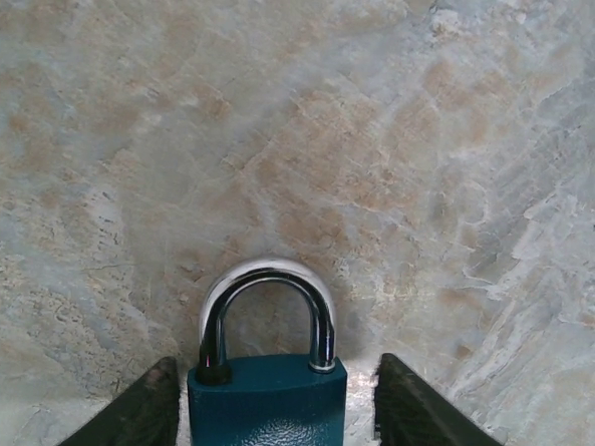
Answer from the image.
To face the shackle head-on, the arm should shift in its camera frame up.
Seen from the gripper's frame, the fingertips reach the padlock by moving 2 mm to the left, 1 mm down and 10 mm back.
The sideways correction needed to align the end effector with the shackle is 4 mm to the left.
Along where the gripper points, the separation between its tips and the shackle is 7 mm.
